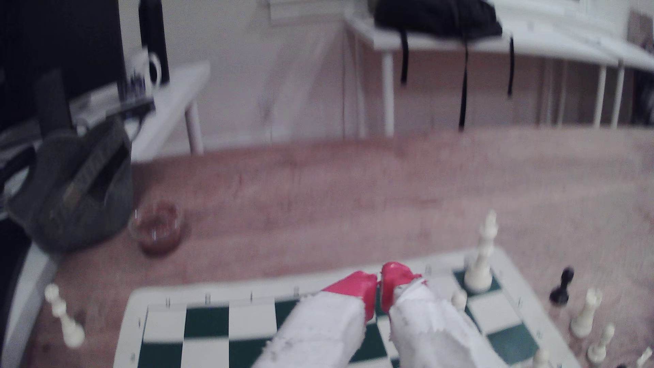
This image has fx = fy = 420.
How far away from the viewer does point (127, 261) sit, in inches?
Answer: 13.9 in
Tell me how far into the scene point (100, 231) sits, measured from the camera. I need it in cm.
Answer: 36.6 cm
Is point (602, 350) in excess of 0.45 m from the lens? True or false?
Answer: False
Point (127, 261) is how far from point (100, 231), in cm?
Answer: 5.1 cm
